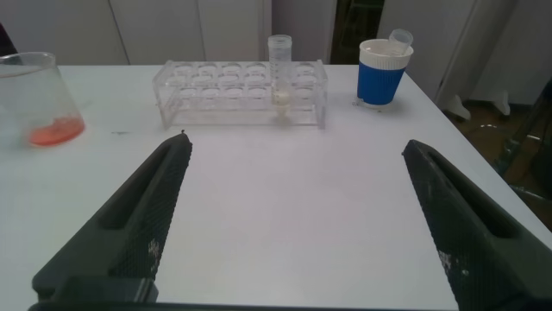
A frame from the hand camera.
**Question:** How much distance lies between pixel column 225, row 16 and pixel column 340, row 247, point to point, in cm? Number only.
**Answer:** 111.9

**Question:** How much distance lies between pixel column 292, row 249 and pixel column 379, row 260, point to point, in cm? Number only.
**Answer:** 7.8

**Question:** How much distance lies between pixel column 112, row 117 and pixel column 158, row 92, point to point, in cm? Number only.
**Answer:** 11.4

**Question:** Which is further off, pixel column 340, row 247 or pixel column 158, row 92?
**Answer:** pixel column 158, row 92

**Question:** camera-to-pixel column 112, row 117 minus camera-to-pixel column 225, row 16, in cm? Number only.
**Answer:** -68.8

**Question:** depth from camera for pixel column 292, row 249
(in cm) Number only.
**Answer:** 25.9

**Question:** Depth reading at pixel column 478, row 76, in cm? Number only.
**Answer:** 174.2

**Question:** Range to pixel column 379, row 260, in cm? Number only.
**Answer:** 25.0

